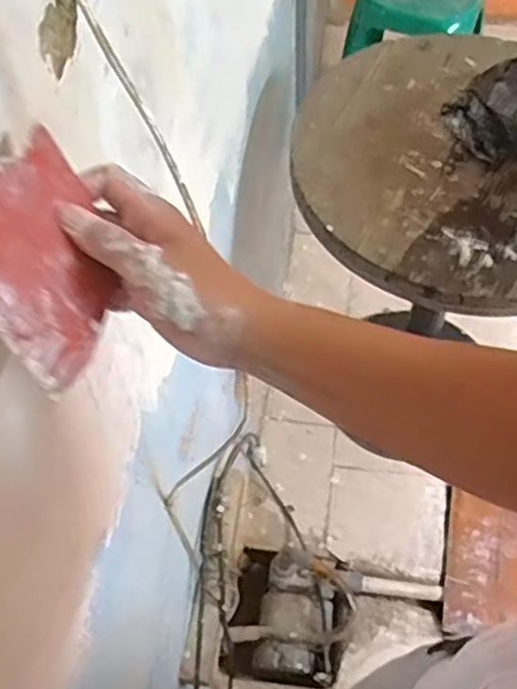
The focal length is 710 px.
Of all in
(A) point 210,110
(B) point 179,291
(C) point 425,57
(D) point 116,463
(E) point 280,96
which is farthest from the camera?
(E) point 280,96

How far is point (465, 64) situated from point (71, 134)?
0.99 metres

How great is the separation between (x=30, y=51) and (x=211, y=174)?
23.17 inches

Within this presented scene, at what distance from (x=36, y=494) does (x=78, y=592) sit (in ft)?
0.52

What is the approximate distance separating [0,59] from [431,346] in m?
0.29

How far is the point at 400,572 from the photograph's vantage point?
1.50 meters

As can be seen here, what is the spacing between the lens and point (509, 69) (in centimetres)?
110.4

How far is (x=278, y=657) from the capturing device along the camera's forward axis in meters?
1.43

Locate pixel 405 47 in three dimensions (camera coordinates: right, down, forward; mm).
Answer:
(268, -538, 1303)

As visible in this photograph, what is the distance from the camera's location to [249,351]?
0.43 m

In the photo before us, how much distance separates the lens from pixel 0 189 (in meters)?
0.39

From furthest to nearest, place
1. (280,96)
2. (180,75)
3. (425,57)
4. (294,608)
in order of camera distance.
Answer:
(280,96) → (294,608) → (425,57) → (180,75)

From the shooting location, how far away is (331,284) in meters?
1.99

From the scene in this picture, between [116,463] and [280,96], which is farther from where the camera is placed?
[280,96]

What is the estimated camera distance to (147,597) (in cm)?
83.7

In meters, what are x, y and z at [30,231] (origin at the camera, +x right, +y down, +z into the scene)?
(-0.122, -0.060, 0.398)

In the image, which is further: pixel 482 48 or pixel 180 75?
pixel 482 48

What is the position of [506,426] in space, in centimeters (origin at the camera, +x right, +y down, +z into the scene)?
(15.3, 5.1, 42.6)

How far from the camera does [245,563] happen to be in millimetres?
1592

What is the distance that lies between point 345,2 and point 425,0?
0.85 metres

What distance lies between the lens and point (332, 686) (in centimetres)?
137.7

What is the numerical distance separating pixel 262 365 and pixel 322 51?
2.39m
